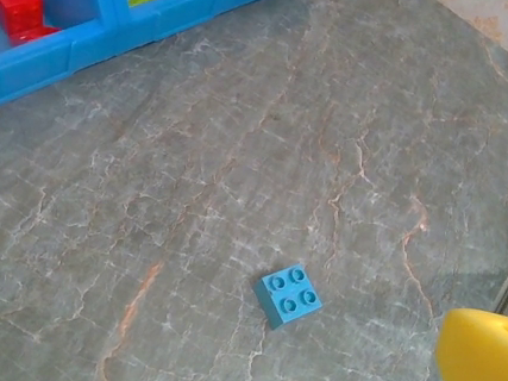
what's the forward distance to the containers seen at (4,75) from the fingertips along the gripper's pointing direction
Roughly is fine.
Still 239 mm.

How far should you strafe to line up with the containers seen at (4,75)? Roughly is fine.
137 mm left.

